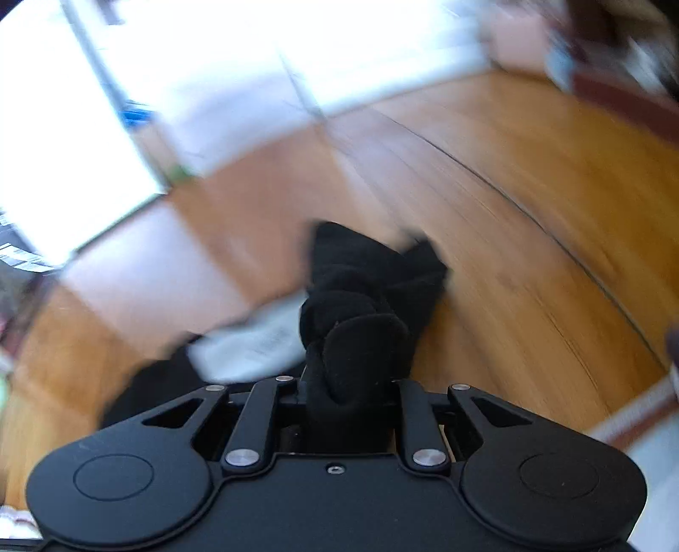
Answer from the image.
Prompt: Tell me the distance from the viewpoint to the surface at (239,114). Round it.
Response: 34 inches

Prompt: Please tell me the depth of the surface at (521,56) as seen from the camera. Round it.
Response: 26 inches

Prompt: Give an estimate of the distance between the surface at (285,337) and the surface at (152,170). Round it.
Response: 42 inches

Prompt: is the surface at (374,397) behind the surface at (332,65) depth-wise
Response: no

